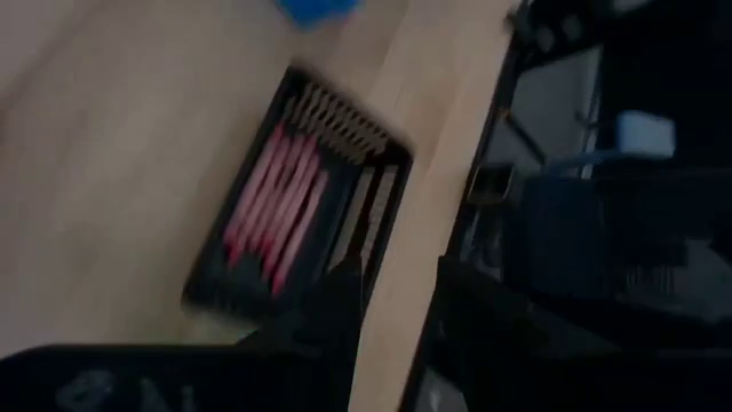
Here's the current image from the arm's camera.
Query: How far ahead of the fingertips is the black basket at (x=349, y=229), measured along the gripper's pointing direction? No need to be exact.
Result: 17 cm
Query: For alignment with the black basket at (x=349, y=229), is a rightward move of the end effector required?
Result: no
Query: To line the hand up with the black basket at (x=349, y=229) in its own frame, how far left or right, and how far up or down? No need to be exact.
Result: left: 3 cm, down: 6 cm
